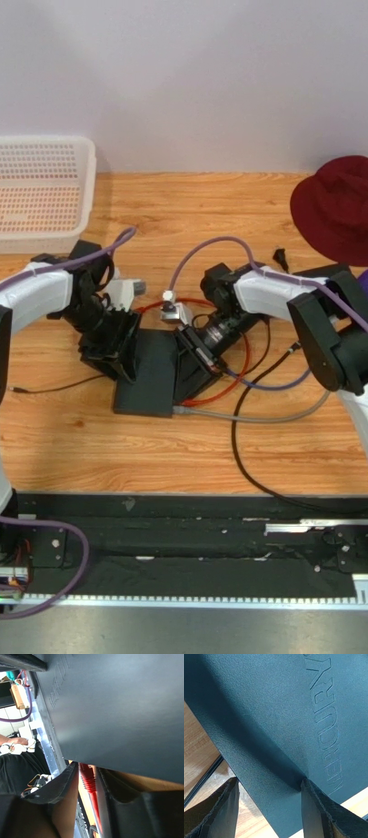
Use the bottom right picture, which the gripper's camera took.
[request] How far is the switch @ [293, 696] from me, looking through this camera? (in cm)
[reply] I'd say 10.6 cm.
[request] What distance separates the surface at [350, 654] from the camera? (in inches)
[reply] It's roughly 4.1 in from the lens.
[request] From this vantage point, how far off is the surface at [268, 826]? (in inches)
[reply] 8.5 in.
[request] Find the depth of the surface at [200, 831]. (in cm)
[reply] Around 7.3 cm.
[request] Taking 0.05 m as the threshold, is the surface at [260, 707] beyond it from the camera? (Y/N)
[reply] Y.
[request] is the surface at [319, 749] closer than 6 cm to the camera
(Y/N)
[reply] N.
